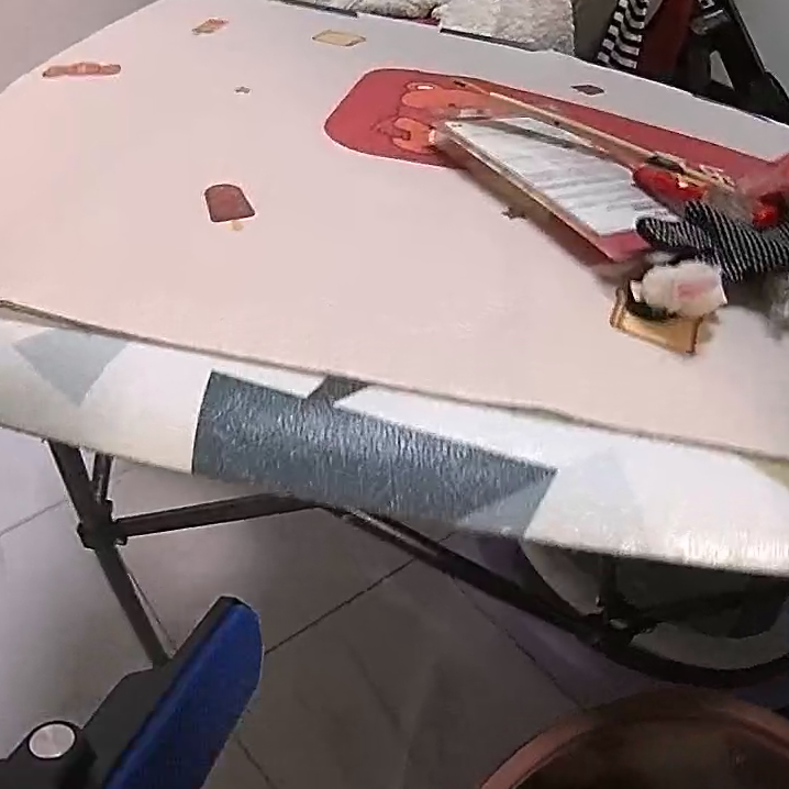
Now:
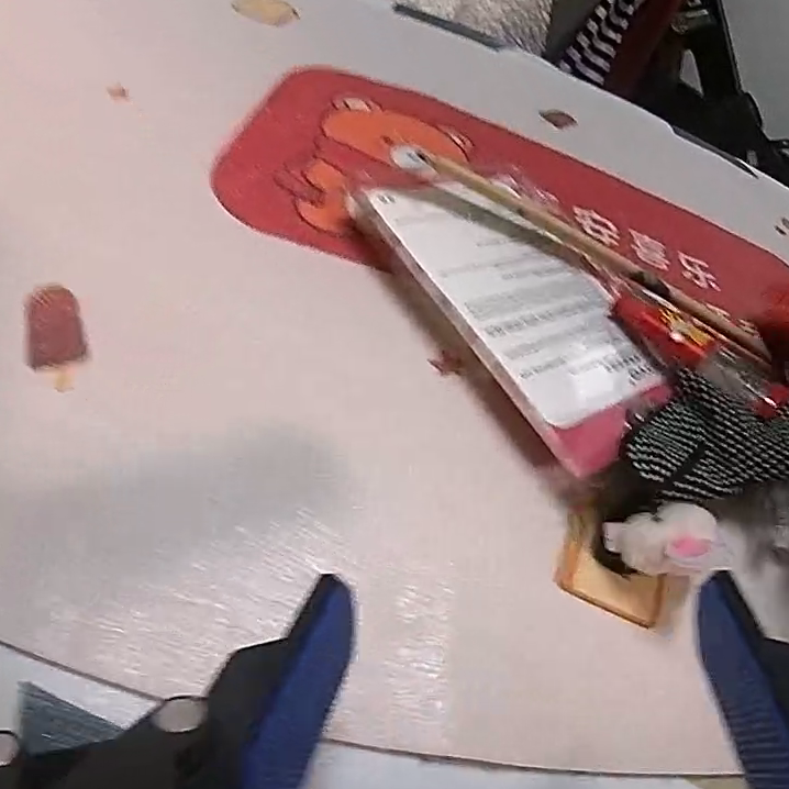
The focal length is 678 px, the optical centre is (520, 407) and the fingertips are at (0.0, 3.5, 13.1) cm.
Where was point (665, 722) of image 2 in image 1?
[705, 411]
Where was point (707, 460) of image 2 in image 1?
[712, 256]
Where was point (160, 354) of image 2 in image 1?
[306, 211]
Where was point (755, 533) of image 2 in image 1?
[770, 315]
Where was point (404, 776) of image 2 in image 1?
[497, 423]
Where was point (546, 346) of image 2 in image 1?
[586, 195]
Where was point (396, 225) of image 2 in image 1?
[467, 136]
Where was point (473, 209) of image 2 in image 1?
[522, 131]
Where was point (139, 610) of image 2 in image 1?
[302, 330]
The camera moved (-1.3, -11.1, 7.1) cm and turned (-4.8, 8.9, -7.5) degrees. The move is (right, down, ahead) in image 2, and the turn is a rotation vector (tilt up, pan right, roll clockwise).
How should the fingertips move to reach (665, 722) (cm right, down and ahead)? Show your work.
Match in image 1: (705, 411)
Lens distortion: too large to triangulate
Depth ≈ 19.2 cm
Right of the camera ≈ 4.5 cm
Down from the camera ≈ 9.8 cm
From the fingertips = (right, down, depth) − fingertips = (4.5, 9.8, 19.2) − (0.0, 3.5, 13.1) = (4.5, 6.3, 6.1) cm
If I closed now, would that point be between the fingertips? no
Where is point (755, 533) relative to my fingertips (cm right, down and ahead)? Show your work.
Match in image 1: (770, 315)
Lens distortion: small
Corrected for the turn = (770, 315) rotated by (4.8, -8.9, 7.5) degrees = (672, 288)
Shift in y = 288 − 533 = -245 px
Pixels from centre = 288 − 407 = -119 px
Depth = (focal length × move down − pixels from centre × move ahead) ÷ shift = (678 × (-11.1) − (-119) × 7.1) ÷ (-245) = (-7525.8 − (-844.9)) ÷ (-245) = -6680.9 ÷ (-245) = 27.3 cm
Right of the camera ≈ 10.0 cm
Down from the camera ≈ 5.4 cm
From the fingertips = (right, down, depth) − fingertips = (10.0, 5.4, 27.3) − (0.0, 3.5, 13.1) = (10.0, 1.9, 14.2) cm
If I closed now, would that point be between the fingertips? no
